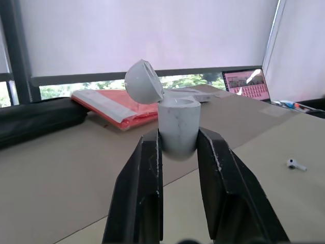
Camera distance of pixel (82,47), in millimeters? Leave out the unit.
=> 646
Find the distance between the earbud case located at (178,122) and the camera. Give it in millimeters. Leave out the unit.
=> 89
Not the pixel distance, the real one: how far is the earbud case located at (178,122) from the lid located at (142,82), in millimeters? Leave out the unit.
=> 24
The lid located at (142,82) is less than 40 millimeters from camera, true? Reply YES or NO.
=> NO
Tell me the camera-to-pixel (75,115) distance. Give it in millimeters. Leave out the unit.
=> 409
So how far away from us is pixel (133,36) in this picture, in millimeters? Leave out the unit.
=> 732
